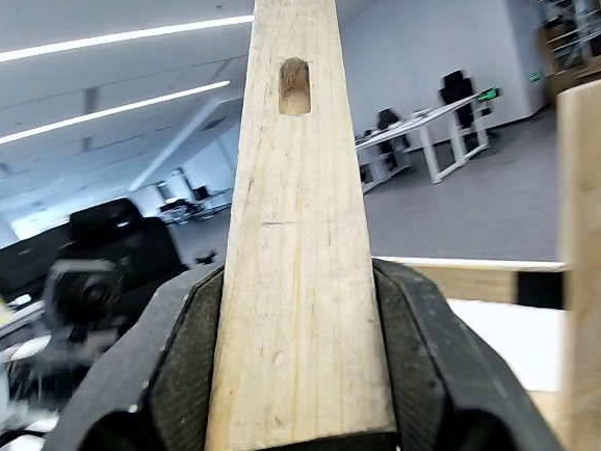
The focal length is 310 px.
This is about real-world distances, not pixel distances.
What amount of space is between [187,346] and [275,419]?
0.078 feet

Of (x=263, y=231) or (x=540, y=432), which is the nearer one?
(x=540, y=432)

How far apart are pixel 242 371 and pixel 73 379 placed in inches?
7.73

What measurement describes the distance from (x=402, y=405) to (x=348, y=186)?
2.40 inches

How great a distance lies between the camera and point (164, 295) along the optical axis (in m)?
0.07

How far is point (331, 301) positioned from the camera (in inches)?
3.03

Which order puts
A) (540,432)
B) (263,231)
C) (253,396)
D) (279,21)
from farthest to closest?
1. (279,21)
2. (263,231)
3. (253,396)
4. (540,432)

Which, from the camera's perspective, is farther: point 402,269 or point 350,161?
point 350,161

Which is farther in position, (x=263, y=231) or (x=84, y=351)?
(x=84, y=351)

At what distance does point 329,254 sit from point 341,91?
2.54 inches

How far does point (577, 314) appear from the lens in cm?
14.7

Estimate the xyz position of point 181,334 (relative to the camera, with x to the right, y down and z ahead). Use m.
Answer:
(-0.023, 0.021, 0.060)

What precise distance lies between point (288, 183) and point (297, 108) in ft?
0.11

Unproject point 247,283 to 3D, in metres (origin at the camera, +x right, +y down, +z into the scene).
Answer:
(-0.014, 0.015, 0.081)

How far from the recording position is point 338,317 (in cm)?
7.5

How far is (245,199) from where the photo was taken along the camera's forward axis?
0.315 ft

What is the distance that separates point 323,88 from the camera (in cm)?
11.7

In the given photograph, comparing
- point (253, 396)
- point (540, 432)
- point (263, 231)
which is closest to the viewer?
point (540, 432)

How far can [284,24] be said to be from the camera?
0.425 ft

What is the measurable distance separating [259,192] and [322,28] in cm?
7.8

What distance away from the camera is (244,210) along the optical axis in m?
0.09

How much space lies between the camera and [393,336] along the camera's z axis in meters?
0.07

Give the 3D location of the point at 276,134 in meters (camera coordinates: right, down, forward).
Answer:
(-0.008, -0.030, 0.108)
